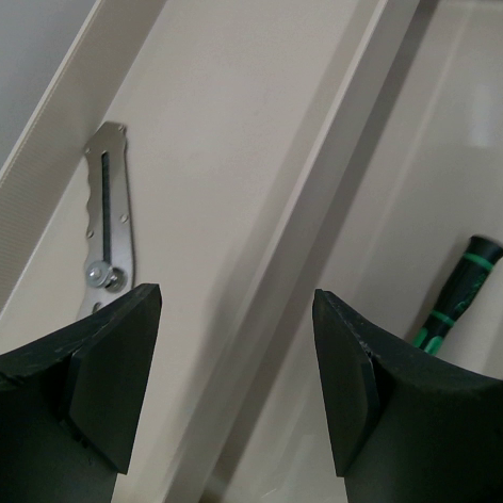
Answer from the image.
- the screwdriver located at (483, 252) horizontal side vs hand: right
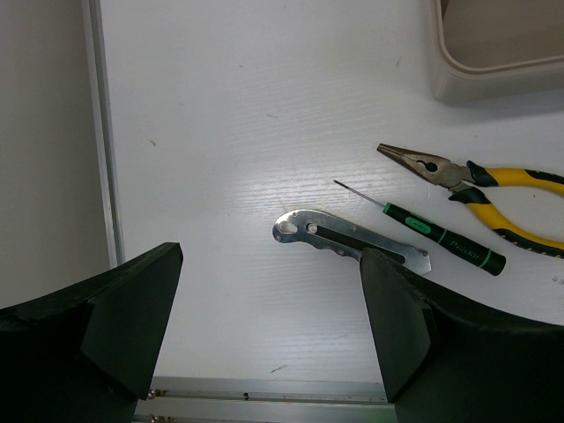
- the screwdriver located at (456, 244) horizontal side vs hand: right
